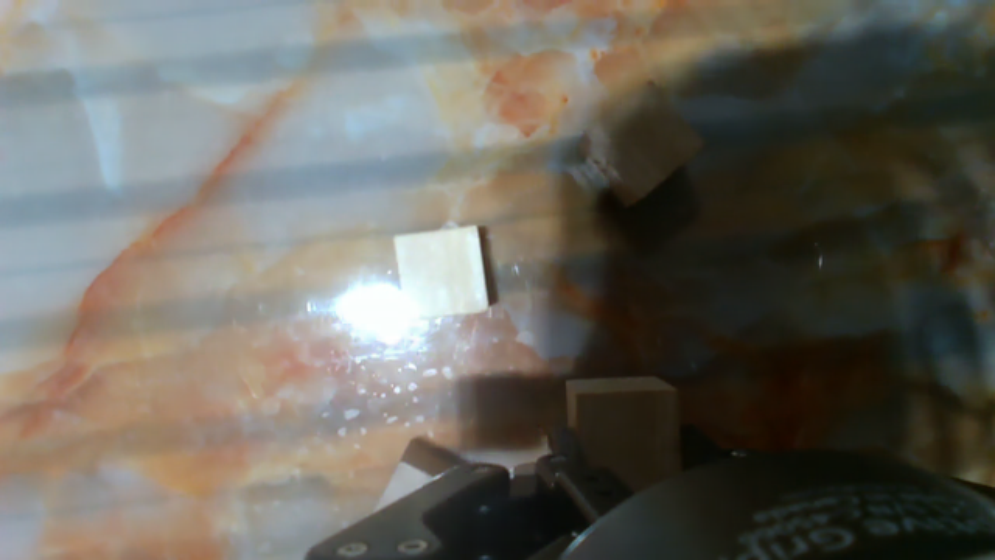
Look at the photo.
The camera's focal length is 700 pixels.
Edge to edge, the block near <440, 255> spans 2.8 cm.
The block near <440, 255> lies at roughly 23.9 cm from the camera.
